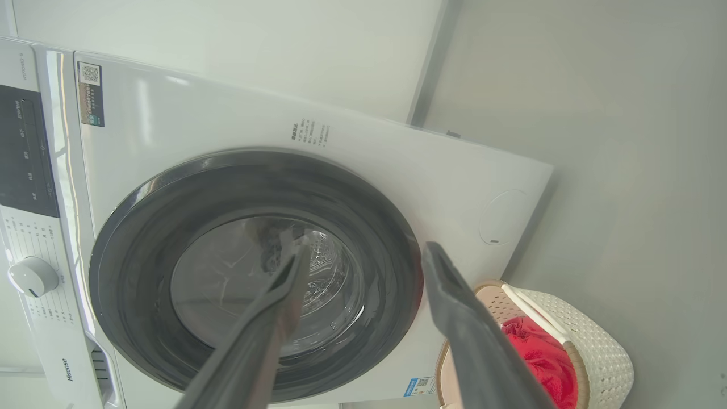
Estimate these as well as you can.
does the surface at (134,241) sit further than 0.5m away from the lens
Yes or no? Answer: No.
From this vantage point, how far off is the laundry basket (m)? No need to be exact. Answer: Around 0.33m.
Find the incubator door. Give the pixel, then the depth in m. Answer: I'd need a view that shows the incubator door, and this one doesn't.
